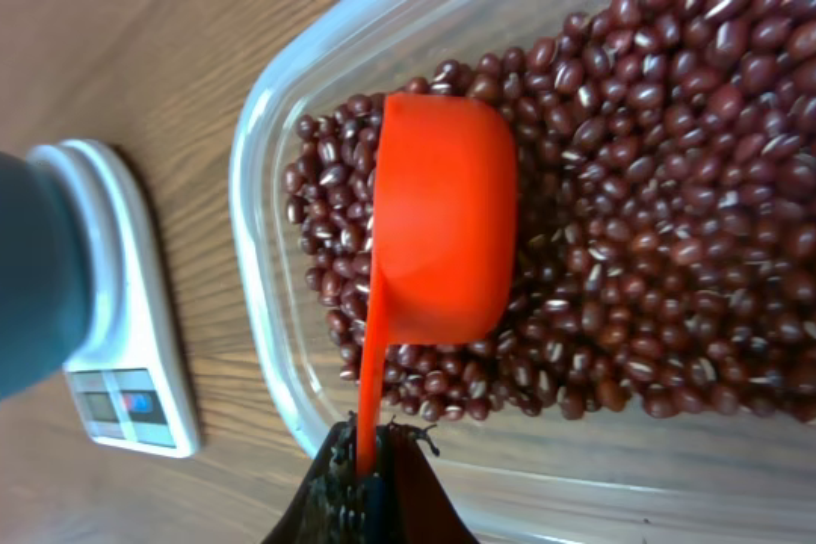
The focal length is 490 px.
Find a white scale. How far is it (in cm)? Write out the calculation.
Location: (124, 367)
Endpoints: (73, 140), (142, 450)
Span in the image = sqrt((142 - 73)**2 + (450 - 140)**2) = 318 px
Physical span ~ 21.3 cm
Depth = focal length * physical span / span in the image = 490 * 21.3 / 318 = 32.8 cm
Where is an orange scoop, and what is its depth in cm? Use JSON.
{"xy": [443, 234], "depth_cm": 9.9}
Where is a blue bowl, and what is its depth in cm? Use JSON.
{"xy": [0, 296], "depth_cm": 24.6}
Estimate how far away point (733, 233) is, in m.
0.099
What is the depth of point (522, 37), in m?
0.157
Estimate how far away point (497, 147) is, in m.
0.105
